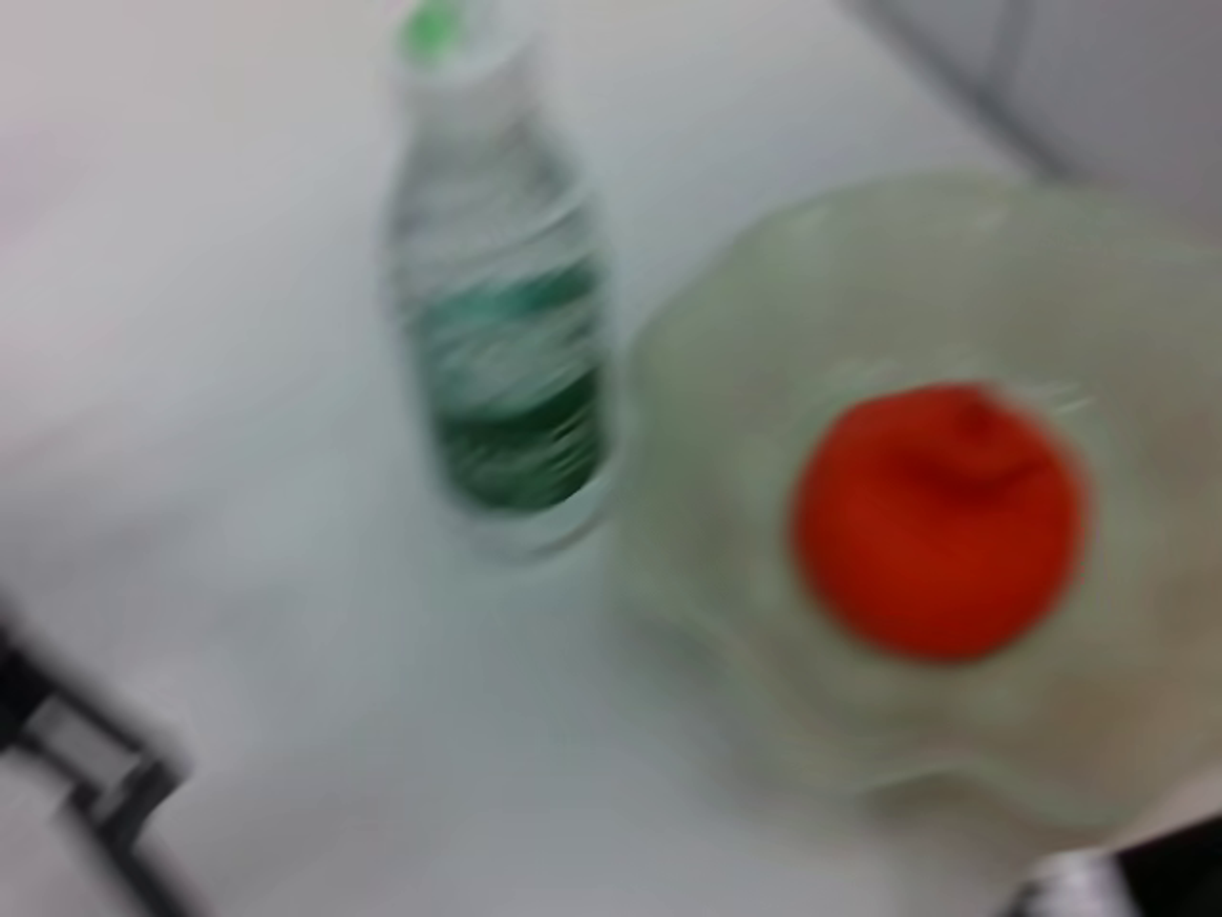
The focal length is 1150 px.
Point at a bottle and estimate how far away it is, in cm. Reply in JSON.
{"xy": [493, 239], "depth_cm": 27.9}
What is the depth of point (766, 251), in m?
0.386
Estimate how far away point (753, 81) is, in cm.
51.0
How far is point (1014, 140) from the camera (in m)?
0.472
